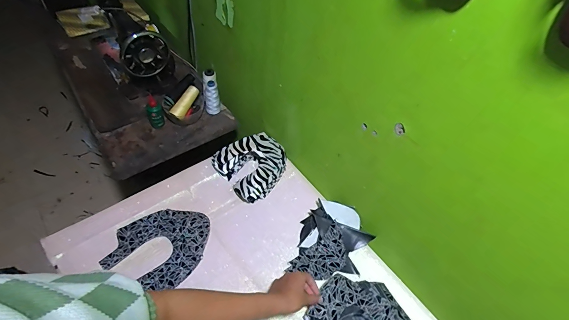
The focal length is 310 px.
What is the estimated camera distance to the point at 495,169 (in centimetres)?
44.7

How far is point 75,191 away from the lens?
1.676 m

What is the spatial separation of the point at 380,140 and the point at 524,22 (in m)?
0.285

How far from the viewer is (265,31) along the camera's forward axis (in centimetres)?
76.6

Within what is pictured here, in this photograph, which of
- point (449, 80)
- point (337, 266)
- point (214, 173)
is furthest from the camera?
point (214, 173)

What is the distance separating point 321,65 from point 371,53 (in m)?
0.134

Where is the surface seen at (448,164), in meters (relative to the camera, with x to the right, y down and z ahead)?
(0.255, 0.006, 0.507)

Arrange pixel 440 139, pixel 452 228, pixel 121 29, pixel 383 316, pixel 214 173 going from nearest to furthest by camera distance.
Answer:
pixel 440 139
pixel 452 228
pixel 383 316
pixel 214 173
pixel 121 29

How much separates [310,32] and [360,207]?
40.8 cm

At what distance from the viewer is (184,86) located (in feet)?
3.219

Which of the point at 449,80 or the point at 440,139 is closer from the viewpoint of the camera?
the point at 449,80

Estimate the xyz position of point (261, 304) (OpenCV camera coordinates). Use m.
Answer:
(-0.038, 0.229, 0.503)

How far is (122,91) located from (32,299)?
0.918 metres

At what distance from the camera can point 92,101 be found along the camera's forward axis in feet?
3.270

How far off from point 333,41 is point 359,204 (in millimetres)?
376

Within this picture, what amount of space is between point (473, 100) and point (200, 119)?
0.773m

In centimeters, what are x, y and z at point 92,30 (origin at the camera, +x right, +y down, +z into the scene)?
(-79.9, -53.8, 124.8)

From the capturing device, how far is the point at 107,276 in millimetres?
329

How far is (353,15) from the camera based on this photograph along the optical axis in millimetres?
524

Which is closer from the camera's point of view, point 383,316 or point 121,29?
point 383,316

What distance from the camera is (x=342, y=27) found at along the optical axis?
555 mm

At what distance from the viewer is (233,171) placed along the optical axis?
86.6 cm

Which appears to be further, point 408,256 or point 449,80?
point 408,256
